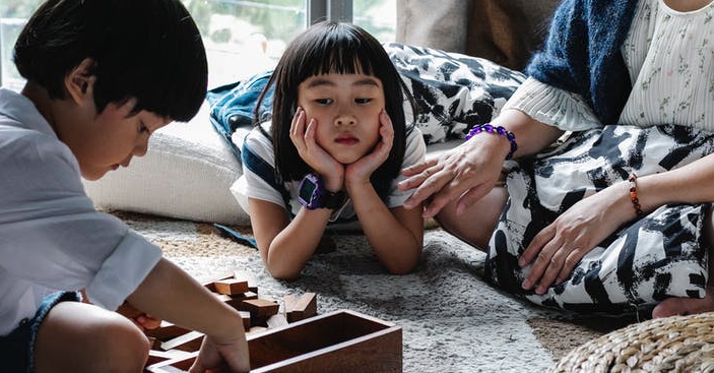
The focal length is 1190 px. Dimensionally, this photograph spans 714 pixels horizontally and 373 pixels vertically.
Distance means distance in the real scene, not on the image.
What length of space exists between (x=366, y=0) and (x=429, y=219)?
58.3 inches

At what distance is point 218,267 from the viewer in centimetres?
210

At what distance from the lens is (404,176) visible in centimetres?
201

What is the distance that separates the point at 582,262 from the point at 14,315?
86cm

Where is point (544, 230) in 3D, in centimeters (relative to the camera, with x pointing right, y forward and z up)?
(30, 187, -7)

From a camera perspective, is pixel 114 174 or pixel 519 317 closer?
pixel 519 317

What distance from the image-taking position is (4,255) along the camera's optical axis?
49.7 inches

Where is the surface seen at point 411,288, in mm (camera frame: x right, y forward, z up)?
(91, 1986, -169)

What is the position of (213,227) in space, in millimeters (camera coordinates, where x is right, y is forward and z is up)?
(-284, 2370, -80)

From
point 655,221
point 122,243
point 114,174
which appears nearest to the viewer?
point 122,243

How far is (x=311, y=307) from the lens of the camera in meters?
1.68

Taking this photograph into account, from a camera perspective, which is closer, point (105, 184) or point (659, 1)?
point (659, 1)

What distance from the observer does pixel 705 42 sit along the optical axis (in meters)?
1.85

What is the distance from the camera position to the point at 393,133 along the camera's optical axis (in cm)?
199

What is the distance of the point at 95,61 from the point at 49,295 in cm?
34

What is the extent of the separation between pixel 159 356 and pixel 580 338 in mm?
624

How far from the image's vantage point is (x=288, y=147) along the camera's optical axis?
2.04 meters

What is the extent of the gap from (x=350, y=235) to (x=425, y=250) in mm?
186

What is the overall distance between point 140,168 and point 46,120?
1058mm

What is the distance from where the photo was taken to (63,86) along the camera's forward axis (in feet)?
4.30

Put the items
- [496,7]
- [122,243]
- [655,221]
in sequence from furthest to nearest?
[496,7] → [655,221] → [122,243]

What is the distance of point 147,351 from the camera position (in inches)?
56.8

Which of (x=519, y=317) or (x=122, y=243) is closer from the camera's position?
(x=122, y=243)
